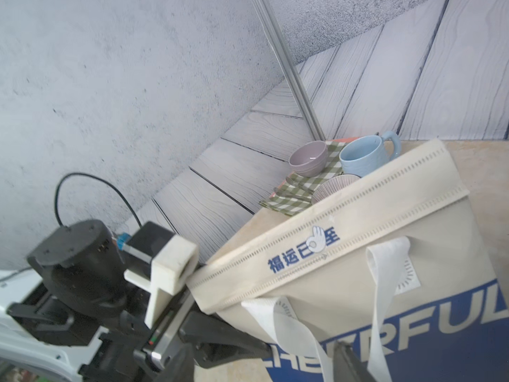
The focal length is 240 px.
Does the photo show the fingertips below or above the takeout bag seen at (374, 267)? below
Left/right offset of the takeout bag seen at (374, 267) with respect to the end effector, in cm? right by 6.7 cm
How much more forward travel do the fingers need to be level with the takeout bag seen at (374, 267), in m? 0.056 m
